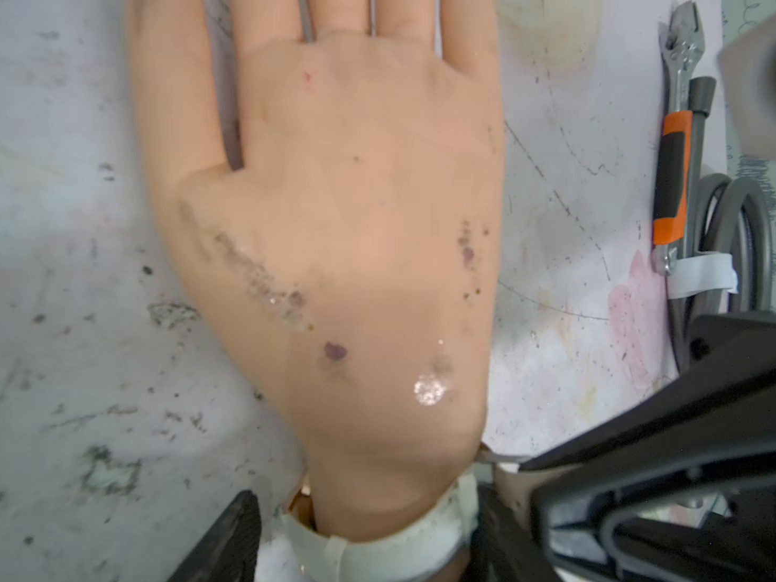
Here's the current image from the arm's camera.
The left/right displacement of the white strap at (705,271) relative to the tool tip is 24.4 cm right.
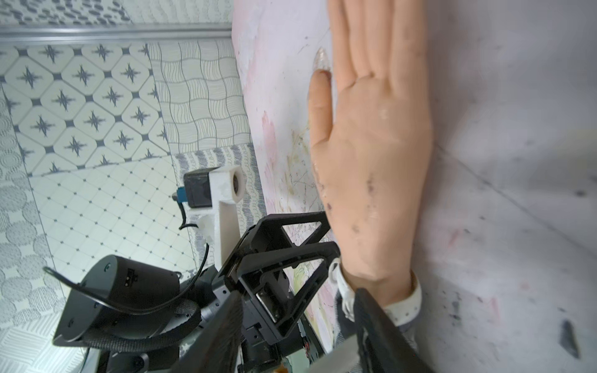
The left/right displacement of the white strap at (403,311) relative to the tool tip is 5.9 cm right.
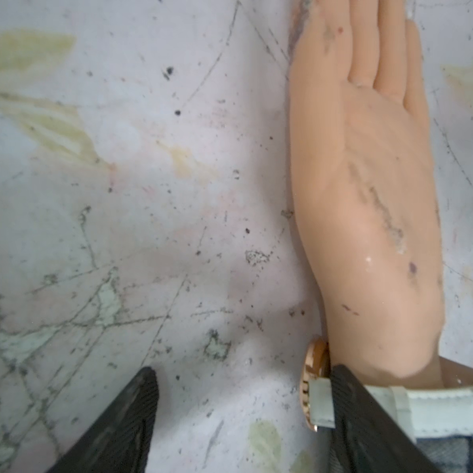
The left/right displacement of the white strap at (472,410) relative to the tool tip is 7.4 cm right.
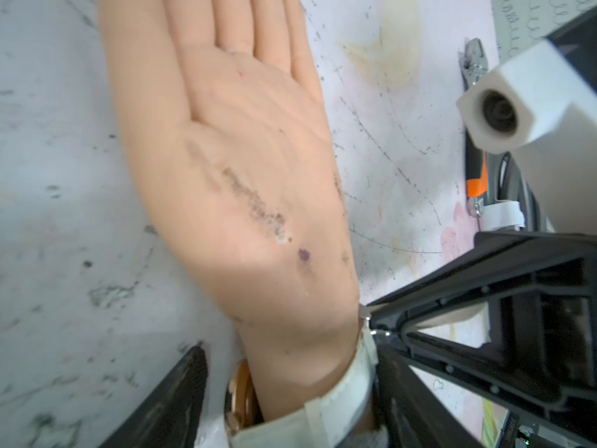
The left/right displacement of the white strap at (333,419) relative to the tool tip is 1.4 cm right.
